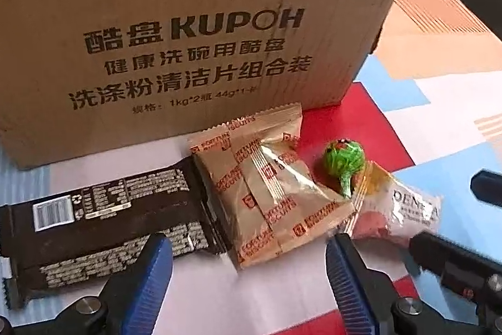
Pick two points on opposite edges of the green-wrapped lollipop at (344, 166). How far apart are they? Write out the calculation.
True span ≈ 2.2 cm
Edge pixels: (323, 157), (356, 172)
Apparent span = √((356 - 323)² + (172 - 157)²) = 36 px
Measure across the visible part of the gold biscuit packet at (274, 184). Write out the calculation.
True span ≈ 7.6 cm
Edge pixels: (245, 117), (300, 245)
Apparent span = √((300 - 245)² + (245 - 117)²) = 139 px
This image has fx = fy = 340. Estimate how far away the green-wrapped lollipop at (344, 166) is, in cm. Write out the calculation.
Depth = focal length · true span / apparent span = 340 · 2.2 / 36 = 20.8 cm
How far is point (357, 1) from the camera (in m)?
0.157
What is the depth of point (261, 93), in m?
0.200
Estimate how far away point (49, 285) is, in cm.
13.7
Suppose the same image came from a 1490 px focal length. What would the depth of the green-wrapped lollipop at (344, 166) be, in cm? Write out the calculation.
Depth = focal length · true span / apparent span = 1490 · 2.2 / 36 = 91.1 cm
